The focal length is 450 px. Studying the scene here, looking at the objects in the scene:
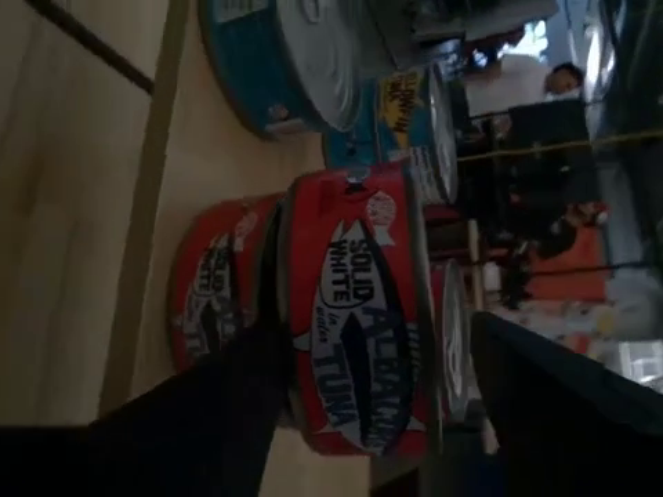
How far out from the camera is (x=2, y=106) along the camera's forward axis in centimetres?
23.8

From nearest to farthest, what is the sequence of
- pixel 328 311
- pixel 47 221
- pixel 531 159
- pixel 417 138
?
pixel 328 311, pixel 417 138, pixel 47 221, pixel 531 159

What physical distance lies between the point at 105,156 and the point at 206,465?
0.286 m

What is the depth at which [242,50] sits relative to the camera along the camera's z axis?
162 millimetres

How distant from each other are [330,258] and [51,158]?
230mm

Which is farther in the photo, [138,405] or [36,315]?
[36,315]

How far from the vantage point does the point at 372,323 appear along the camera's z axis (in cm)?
10.5

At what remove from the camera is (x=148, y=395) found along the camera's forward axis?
63 millimetres

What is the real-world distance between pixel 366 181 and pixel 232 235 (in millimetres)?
44

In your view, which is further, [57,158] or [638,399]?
[57,158]

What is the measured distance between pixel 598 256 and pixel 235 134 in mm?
2977

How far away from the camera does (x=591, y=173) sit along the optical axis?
8.444 ft

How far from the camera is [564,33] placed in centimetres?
343.1

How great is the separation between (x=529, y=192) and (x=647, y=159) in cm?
141.7

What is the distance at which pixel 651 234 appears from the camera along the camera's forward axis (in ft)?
11.117

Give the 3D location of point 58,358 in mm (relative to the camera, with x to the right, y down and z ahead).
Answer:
(-154, 62, 252)

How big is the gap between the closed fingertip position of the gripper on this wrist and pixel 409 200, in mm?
32

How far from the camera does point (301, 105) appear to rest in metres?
0.173

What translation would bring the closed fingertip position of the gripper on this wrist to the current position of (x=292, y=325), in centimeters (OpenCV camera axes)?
(-2.1, -0.1, 0.0)

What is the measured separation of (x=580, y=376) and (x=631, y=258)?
13.293 ft

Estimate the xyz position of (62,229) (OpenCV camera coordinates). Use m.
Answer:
(-0.158, -0.011, 0.263)

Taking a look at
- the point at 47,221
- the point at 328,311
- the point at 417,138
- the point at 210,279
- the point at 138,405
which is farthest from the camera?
the point at 47,221

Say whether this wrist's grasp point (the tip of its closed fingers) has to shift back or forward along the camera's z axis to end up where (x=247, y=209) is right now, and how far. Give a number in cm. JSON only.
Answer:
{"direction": "forward", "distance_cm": 3.1}

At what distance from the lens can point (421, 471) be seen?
3204 mm

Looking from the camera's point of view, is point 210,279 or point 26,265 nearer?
point 210,279

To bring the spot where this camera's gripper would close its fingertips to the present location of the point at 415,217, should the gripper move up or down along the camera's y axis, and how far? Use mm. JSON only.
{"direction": "up", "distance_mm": 27}

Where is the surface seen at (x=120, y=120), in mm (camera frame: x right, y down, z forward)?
(-146, -89, 311)
